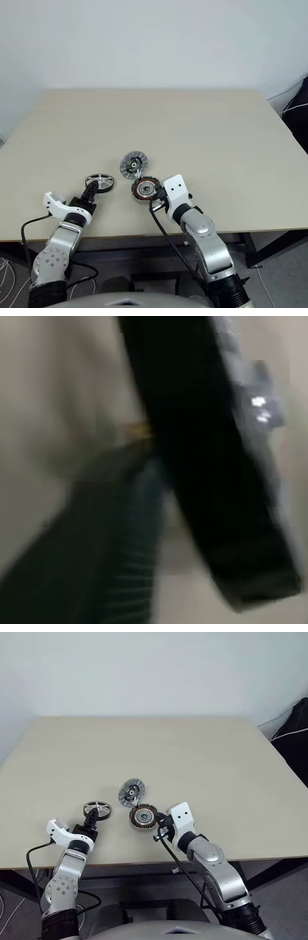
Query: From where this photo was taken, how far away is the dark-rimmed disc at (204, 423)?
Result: Estimated at 3.7 inches.
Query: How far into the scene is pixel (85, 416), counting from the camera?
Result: Pixel (85, 416) sits about 5.3 inches away.
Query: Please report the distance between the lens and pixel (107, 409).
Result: The depth is 5.6 inches.
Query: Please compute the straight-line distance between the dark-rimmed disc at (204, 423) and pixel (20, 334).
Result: The distance is about 2.0 inches.
